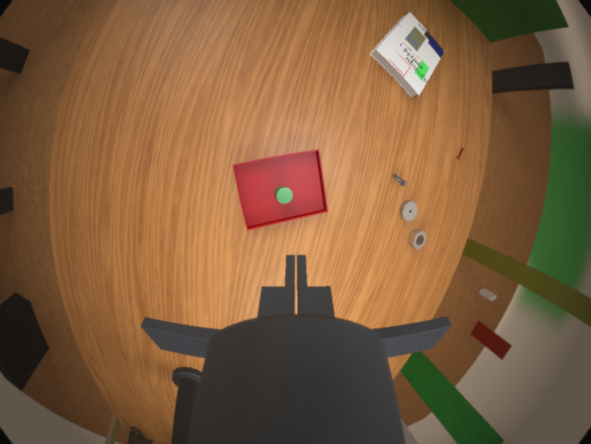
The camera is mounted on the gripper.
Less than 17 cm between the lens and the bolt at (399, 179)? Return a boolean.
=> false
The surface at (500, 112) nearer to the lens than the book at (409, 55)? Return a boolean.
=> false
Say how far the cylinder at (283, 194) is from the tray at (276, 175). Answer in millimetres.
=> Roughly 37 mm in a straight line.
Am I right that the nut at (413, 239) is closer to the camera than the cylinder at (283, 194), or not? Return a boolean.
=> false
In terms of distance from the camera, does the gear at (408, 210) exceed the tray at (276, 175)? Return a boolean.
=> true
